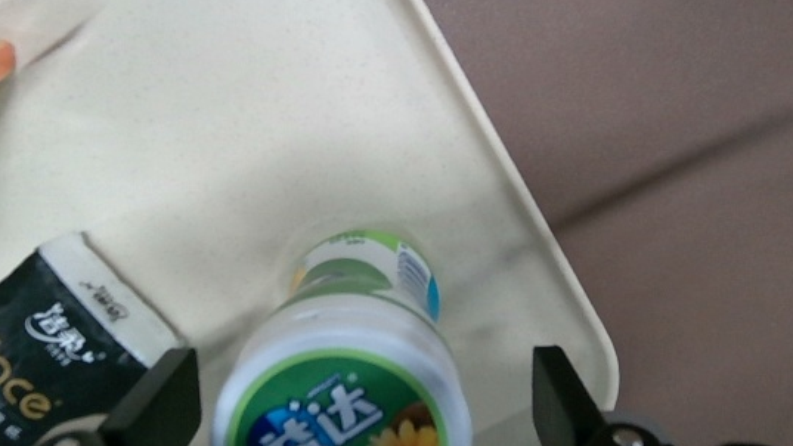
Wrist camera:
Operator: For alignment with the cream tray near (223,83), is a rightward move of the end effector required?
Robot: nope
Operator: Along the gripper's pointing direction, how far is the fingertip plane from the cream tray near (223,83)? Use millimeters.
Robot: 41 millimeters
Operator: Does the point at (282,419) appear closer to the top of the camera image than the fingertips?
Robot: nope
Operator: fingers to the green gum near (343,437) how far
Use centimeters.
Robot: 3.9 centimeters
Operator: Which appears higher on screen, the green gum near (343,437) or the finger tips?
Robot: the finger tips
